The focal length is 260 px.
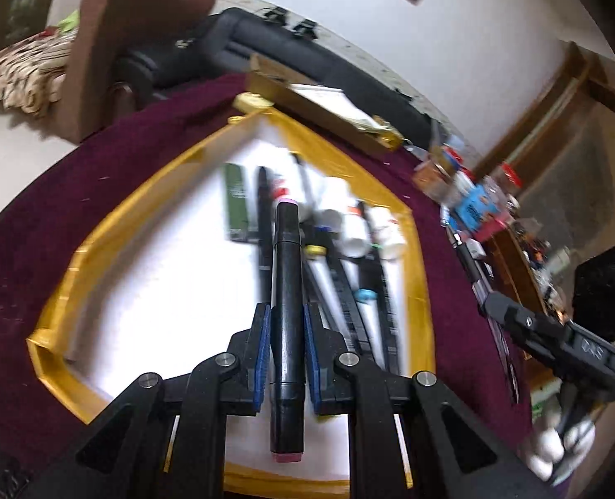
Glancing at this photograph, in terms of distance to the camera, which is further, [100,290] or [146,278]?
[146,278]

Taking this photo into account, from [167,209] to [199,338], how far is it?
91 millimetres

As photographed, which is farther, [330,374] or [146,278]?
[146,278]

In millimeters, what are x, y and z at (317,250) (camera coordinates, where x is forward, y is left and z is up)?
(205, -8, -1)

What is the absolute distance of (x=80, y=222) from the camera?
11.0cm

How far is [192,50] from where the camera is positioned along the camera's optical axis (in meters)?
0.975

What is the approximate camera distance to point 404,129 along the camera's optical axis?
1.427 meters

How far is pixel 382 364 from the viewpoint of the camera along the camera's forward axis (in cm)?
18.5

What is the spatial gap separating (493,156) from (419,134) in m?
0.622

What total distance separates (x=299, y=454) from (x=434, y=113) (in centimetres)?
200.1

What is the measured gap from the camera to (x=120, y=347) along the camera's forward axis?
9.5 cm

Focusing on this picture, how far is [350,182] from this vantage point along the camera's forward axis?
0.304 meters

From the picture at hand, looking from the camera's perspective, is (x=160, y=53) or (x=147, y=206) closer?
(x=147, y=206)

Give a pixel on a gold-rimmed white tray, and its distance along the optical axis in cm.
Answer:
(91, 246), 7.9 cm

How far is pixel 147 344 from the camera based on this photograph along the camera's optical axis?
10.5 centimetres

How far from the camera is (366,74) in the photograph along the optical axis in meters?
1.302

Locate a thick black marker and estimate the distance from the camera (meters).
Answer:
(286, 312), 0.118 meters

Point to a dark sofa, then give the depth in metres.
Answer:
(298, 56), 1.145 metres

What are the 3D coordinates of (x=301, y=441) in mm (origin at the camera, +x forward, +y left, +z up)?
(85, 1, -80)

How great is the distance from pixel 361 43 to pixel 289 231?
68.57 inches
